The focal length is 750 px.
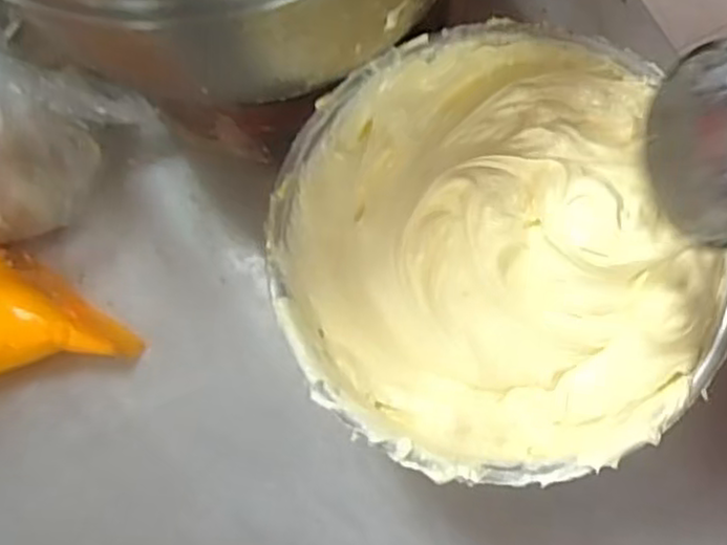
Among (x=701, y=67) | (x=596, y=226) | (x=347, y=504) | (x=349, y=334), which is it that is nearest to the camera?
(x=701, y=67)

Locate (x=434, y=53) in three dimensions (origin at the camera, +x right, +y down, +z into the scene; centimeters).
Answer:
(4.5, -13.1, 45.8)

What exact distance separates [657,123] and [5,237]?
43.6 cm

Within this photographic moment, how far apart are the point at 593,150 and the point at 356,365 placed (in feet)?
0.59

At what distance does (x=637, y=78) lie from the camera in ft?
1.42

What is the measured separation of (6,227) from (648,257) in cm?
41.3

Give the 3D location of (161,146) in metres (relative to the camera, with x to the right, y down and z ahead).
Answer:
(-0.140, -0.089, 0.581)

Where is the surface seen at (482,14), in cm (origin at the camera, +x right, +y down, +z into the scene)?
(9.1, -19.3, 56.6)

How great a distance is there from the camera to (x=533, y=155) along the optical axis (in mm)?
414

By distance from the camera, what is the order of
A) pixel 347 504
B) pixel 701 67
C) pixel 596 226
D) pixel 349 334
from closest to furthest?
1. pixel 701 67
2. pixel 596 226
3. pixel 349 334
4. pixel 347 504

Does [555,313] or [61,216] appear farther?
[61,216]

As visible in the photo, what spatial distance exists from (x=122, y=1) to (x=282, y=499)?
314 millimetres

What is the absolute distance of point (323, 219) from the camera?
453mm

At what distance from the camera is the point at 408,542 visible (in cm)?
48.7

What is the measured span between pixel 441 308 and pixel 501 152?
95 mm

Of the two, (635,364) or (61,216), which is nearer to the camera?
(635,364)

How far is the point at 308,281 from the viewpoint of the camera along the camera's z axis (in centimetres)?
43.9

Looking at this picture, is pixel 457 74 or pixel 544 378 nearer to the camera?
pixel 544 378

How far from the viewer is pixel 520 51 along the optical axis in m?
0.45

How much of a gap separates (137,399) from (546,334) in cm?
28.9

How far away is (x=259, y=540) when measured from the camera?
0.51 meters

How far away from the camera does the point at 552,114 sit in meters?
0.42

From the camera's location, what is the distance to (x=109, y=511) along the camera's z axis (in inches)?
20.80
